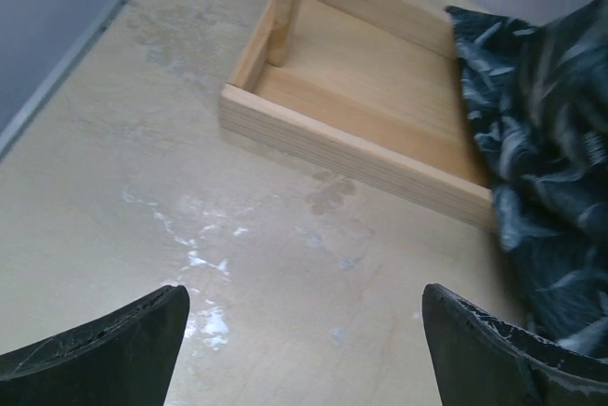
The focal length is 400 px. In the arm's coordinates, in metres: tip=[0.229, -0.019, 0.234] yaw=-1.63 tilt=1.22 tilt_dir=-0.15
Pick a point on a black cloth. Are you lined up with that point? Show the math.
Black cloth: at (588, 87)
Spot straight below the gripper: (250, 347)
Offset right in the image ~ 0.240 m
Offset up in the image ~ 0.190 m
Image right, in the arm's axes = (cos(yaw), sin(yaw)) = (cos(-1.63), sin(-1.63)) = (-0.059, -0.998)
Image up, in the arm's axes = (-sin(yaw), cos(yaw)) = (0.998, -0.059)
Move = offset right * image right + offset up * image up = 0.240 * (-0.059, -0.998) + 0.190 * (0.998, -0.059) = (0.175, -0.251) m
New position = tip + move = (0.229, -0.019) + (0.175, -0.251) = (0.404, -0.270) m
Length of the move = sqrt(0.175**2 + (-0.251)**2) = 0.306 m
Lined up (within 0.02 m)? 0.306 >= 0.02, so no
